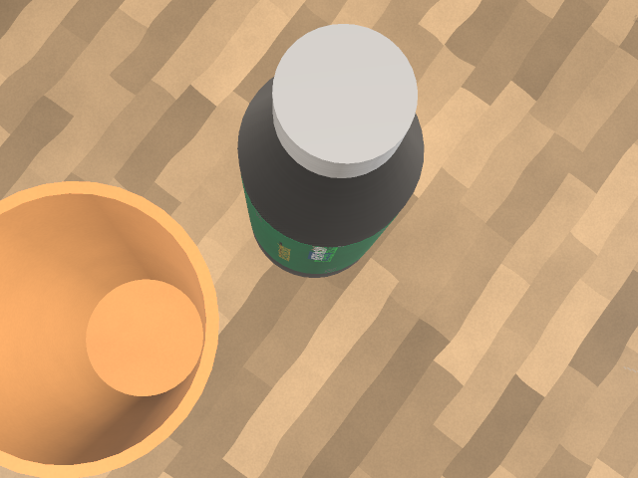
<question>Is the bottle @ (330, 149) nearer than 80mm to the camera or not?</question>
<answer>No</answer>
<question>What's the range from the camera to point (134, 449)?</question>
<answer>Around 176mm</answer>
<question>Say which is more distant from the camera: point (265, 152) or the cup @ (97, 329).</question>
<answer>The cup @ (97, 329)</answer>
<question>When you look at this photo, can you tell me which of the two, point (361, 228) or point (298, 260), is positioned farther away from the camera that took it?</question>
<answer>Point (298, 260)</answer>
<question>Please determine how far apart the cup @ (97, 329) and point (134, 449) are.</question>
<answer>Around 112mm</answer>
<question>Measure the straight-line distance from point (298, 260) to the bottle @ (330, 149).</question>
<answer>Around 93mm</answer>
